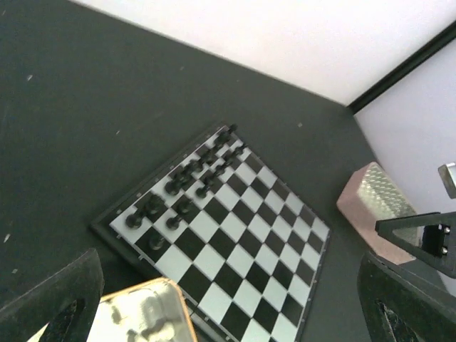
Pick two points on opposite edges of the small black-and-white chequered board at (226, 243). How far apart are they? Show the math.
Actual size ≈ 27.3 cm
Edges: (156, 173), (304, 321)
Apparent size = √((304 − 156)² + (321 − 173)²) = 209 px
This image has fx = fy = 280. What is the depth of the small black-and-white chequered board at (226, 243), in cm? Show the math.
Distance from the camera = focal length × actual size / apparent size = 280 × 27.3 / 209 = 36.6 cm
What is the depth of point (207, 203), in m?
0.375
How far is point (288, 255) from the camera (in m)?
0.406
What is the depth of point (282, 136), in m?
0.590
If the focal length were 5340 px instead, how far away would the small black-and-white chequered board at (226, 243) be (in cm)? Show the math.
Distance from the camera = focal length × actual size / apparent size = 5340 × 27.3 / 209 = 697.5 cm
